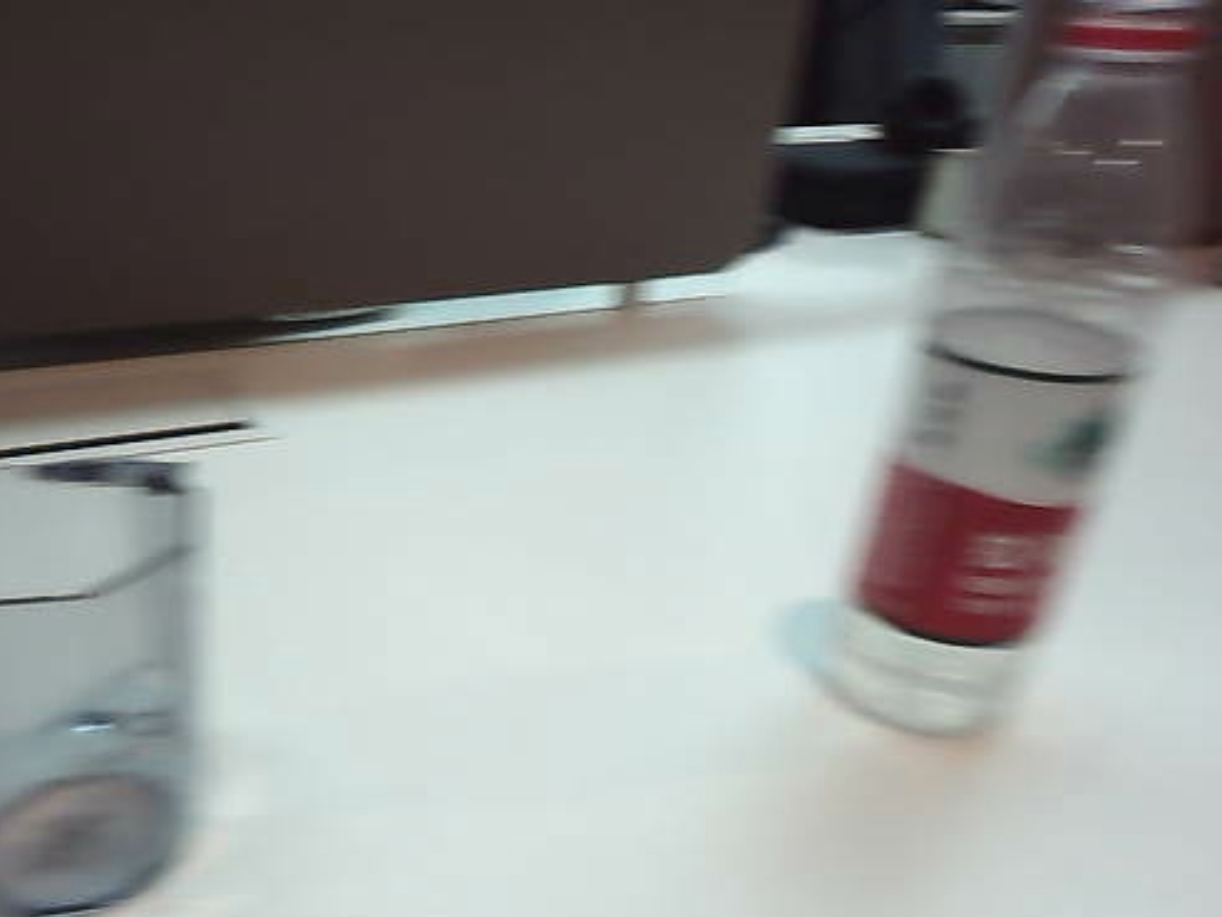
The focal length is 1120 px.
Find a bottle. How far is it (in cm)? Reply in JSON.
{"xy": [1059, 279], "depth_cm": 31.1}
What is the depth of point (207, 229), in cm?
66.1
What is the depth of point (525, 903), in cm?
31.7
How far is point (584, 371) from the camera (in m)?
0.705
